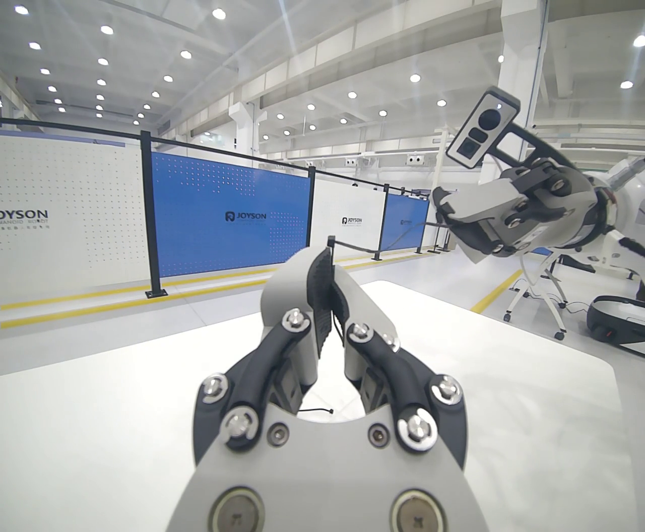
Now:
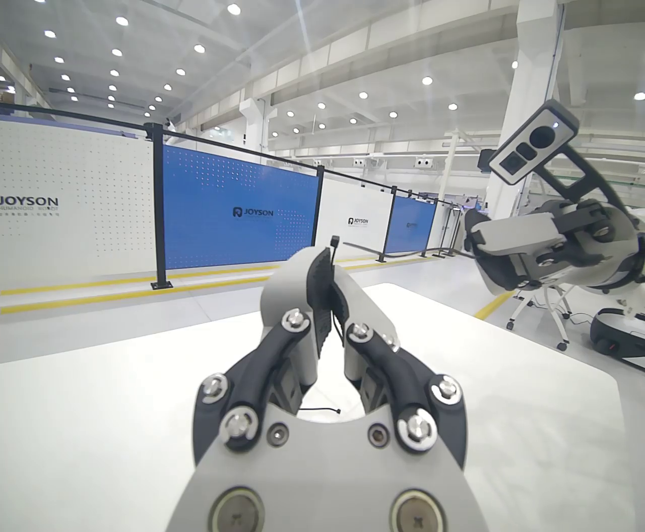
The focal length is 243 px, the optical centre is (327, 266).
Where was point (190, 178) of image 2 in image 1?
[180, 184]
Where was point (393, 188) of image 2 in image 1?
[385, 186]
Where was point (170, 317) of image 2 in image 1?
[166, 325]
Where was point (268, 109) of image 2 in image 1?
[257, 112]
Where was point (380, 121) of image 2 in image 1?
[370, 120]
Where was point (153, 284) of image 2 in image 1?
[147, 292]
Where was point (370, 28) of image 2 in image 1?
[356, 28]
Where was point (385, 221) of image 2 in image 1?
[378, 219]
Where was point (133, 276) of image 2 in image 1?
[127, 285]
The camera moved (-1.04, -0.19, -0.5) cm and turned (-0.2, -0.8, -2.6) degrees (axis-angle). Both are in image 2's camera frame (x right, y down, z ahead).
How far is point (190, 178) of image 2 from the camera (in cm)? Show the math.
In image 1: (180, 184)
Lens distortion: small
Corrected for the turn = (180, 184) rotated by (0.2, 0.8, 2.6) degrees = (188, 177)
Shift in x = 188 - 190 = -2 px, too small to triangulate
Depth ≈ 181.9 cm
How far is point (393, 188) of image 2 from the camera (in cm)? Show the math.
In image 1: (385, 186)
Lens distortion: small
Corrected for the turn = (385, 186) rotated by (0.2, 0.8, 2.6) degrees = (392, 188)
Shift in x = 392 - 393 = -1 px, too small to triangulate
Depth ≈ 331.3 cm
